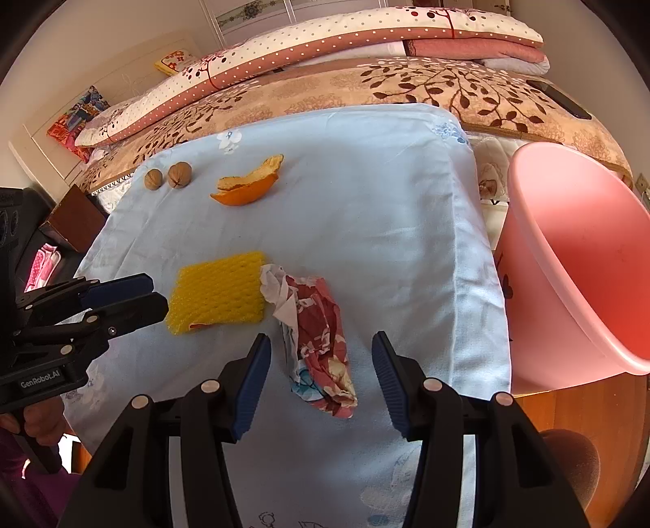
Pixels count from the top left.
### What's the distance to the spot at column 401, row 227 from the camera position (m)?
Approx. 0.166 m.

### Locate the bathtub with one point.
Bathtub not visible.

